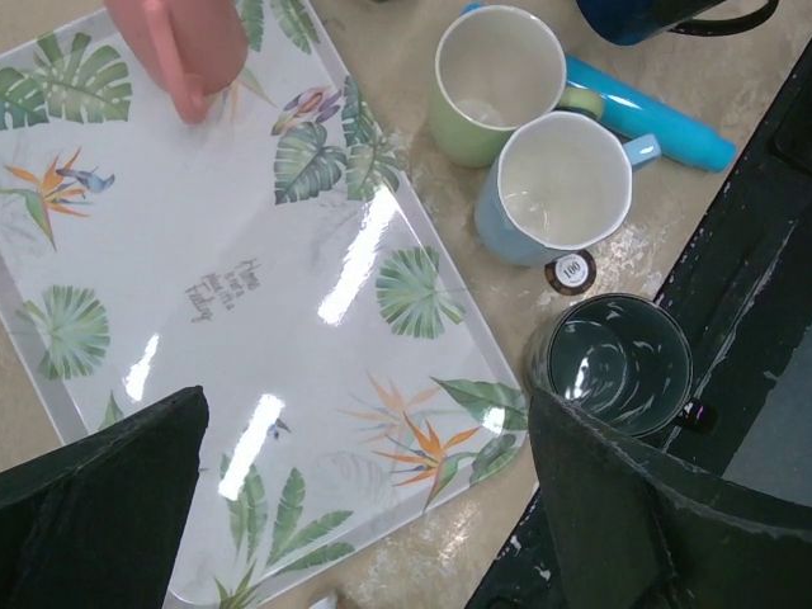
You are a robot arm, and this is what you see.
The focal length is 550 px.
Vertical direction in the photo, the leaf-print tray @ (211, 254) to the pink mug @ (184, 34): up.
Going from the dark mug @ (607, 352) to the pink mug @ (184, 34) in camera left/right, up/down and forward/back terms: 27.3 centimetres to the left, 20.5 centimetres up and 0.1 centimetres forward.
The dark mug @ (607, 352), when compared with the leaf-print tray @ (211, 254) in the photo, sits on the right.
